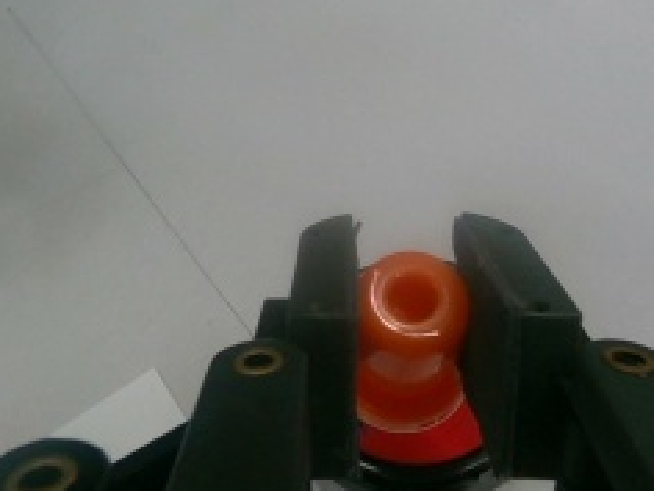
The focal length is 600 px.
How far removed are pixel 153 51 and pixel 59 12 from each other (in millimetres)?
88

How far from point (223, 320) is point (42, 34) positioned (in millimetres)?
240

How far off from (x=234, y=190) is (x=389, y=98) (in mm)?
78

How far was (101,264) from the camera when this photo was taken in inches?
8.46

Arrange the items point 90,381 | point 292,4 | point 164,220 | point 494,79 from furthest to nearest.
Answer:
point 292,4 > point 494,79 > point 164,220 > point 90,381

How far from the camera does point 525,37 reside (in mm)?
270

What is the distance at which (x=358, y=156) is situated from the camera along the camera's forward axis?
23.2 centimetres

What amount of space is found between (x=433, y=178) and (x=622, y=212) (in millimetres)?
65

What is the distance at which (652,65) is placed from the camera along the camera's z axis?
0.24 meters

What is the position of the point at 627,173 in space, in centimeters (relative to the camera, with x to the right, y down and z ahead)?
(10.5, -2.5, 20.5)

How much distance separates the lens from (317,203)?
0.717 feet

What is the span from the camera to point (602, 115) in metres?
0.23

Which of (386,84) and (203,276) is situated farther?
(386,84)

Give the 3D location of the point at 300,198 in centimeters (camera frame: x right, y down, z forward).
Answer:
(-0.9, -1.7, 22.1)

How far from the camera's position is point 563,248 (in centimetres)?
18.8

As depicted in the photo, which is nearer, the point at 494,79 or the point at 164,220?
the point at 164,220

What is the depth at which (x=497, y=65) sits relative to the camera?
0.851ft
